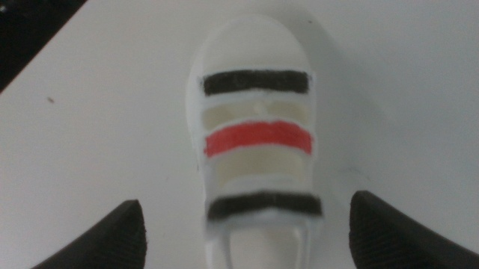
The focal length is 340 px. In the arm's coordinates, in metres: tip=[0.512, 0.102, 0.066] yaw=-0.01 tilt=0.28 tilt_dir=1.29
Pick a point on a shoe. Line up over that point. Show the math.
Shoe: at (257, 142)
Going straight down, the gripper lands at: (252, 212)
Offset right in the picture ≈ 0.004 m
Offset up in the picture ≈ 0.025 m
Picture right, in the arm's axes = (cos(yaw), sin(yaw)) = (cos(-0.01), sin(-0.01)) = (1.000, -0.010)
Picture up, in the arm's axes = (-sin(yaw), cos(yaw)) = (0.010, 1.000)
Move = offset right × picture right + offset up × picture up = 0.004 × (1.000, -0.010) + 0.025 × (0.010, 1.000) = (0.004, 0.025) m
Target = tip + move = (0.512, 0.102) + (0.004, 0.025) = (0.516, 0.127) m
Length of the move = √(0.004² + 0.025²) = 0.025 m
Lined up before the move (within 0.02 m)? 0.025 ≥ 0.02, so no
